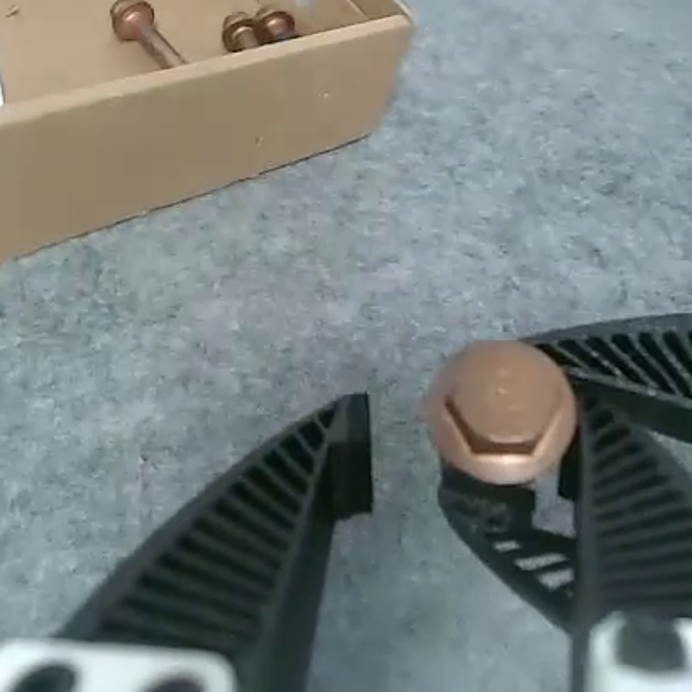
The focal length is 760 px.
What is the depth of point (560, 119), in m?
0.427
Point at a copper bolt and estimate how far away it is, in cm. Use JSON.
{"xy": [501, 400], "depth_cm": 11.4}
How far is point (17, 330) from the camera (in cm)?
26.4
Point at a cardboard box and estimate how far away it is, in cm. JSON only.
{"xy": [104, 137], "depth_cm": 26.0}
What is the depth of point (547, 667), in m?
0.254
